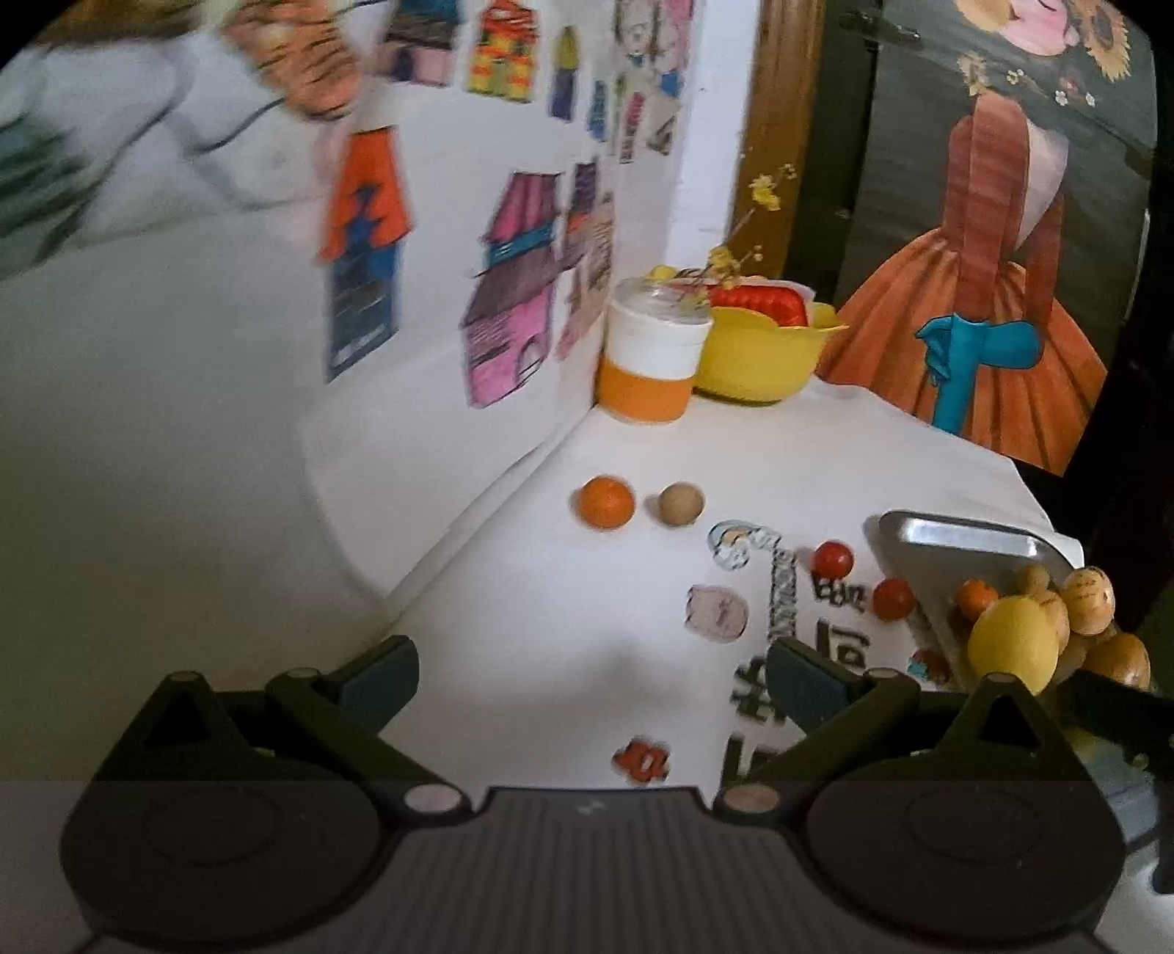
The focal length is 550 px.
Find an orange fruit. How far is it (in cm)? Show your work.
Position in the image: (605, 498)
Endpoints: (578, 499), (634, 506)
Span in the image = √((634 − 578)² + (506 − 499)²) = 56 px
True span ≈ 3.2 cm
Depth = focal length × true span ÷ span in the image = 550 × 3.2 ÷ 56 = 31.4 cm
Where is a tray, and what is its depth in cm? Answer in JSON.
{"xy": [935, 551], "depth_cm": 34.2}
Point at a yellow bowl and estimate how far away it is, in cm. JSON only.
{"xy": [752, 359], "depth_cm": 46.2}
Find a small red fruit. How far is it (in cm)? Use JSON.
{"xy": [833, 561], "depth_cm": 29.4}
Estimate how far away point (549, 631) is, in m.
0.242
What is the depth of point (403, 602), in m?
0.232
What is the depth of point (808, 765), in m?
0.066
